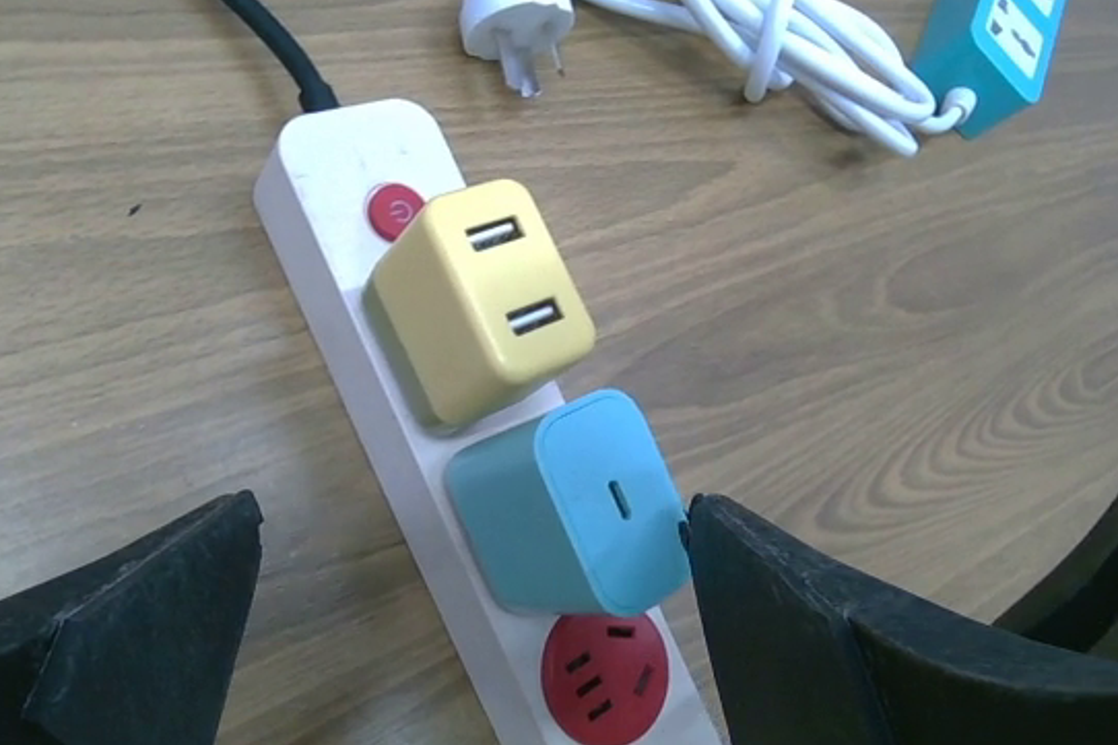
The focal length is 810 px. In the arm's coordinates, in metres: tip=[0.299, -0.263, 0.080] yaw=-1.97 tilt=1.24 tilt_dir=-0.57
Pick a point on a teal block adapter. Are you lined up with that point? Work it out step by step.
Teal block adapter: pixel (566, 502)
Where the gripper would land if it went straight down: (364, 557)
Error right in the picture ≈ 0.016 m
Error up in the picture ≈ 0.001 m
Picture right, in the arm's axes = (cos(yaw), sin(yaw)) = (cos(-1.97), sin(-1.97)) = (-0.389, -0.921)
Picture up, in the arm's axes = (-sin(yaw), cos(yaw)) = (0.921, -0.389)
Move = error right × picture right + error up × picture up = 0.016 × (-0.389, -0.921) + 0.001 × (0.921, -0.389) = (-0.005, -0.015) m
New position = tip + move = (0.299, -0.263) + (-0.005, -0.015) = (0.294, -0.278) m
Distance to move = √((-0.005)² + (-0.015)²) = 0.016 m
Lined up (within 0.02 m)? 0.016 < 0.02, so yes
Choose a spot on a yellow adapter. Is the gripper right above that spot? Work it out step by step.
Yellow adapter: pixel (479, 302)
Where the gripper would land if it went straight down: (364, 557)
Error right in the picture ≈ -0.004 m
Error up in the picture ≈ 0.037 m
Picture right, in the arm's axes = (cos(yaw), sin(yaw)) = (cos(-1.97), sin(-1.97)) = (-0.389, -0.921)
Picture up, in the arm's axes = (-sin(yaw), cos(yaw)) = (0.921, -0.389)
Move = error right × picture right + error up × picture up = -0.004 × (-0.389, -0.921) + 0.037 × (0.921, -0.389) = (0.036, -0.011) m
New position = tip + move = (0.299, -0.263) + (0.036, -0.011) = (0.335, -0.274) m
Distance to move = √(0.036² + (-0.011)²) = 0.038 m
Lined up (within 0.02 m)? 0.038 ≥ 0.02, so no
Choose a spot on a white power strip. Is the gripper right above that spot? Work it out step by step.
White power strip: pixel (331, 157)
Where the gripper would land if it went straight down: (364, 557)
Error right in the picture ≈ -0.023 m
Error up in the picture ≈ 0.091 m
Picture right, in the arm's axes = (cos(yaw), sin(yaw)) = (cos(-1.97), sin(-1.97)) = (-0.389, -0.921)
Picture up, in the arm's axes = (-sin(yaw), cos(yaw)) = (0.921, -0.389)
Move = error right × picture right + error up × picture up = -0.023 × (-0.389, -0.921) + 0.091 × (0.921, -0.389) = (0.093, -0.014) m
New position = tip + move = (0.299, -0.263) + (0.093, -0.014) = (0.392, -0.277) m
Distance to move = √(0.093² + (-0.014)²) = 0.094 m
Lined up (within 0.02 m)? 0.094 ≥ 0.02, so no
